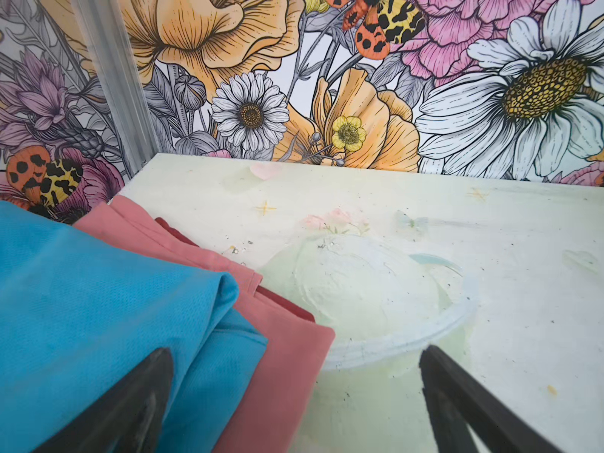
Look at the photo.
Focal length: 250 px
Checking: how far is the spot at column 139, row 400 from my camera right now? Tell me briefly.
Approximately 78 mm.
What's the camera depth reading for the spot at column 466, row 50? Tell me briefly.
Roughly 356 mm.
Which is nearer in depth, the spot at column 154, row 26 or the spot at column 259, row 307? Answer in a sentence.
That's the spot at column 259, row 307.
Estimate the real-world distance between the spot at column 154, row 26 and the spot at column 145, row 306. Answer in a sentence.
I get 400 mm.
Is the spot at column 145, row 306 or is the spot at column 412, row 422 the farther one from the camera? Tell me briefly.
The spot at column 412, row 422, by depth.
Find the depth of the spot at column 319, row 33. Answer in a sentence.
It's roughly 351 mm from the lens.
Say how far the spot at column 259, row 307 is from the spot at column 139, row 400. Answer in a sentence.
I get 93 mm.
